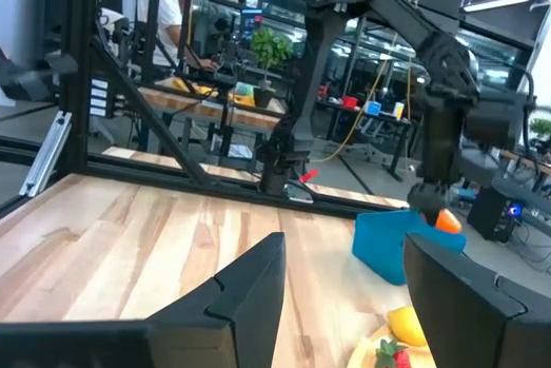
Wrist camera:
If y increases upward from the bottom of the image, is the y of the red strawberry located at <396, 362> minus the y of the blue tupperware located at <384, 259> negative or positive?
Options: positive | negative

negative

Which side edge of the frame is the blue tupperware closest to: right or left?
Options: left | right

right

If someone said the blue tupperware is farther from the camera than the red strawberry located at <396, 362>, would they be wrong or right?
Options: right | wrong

right

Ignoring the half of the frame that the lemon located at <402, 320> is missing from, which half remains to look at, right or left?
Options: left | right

right

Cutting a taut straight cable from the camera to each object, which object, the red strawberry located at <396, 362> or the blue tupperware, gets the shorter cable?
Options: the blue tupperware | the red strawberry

the red strawberry

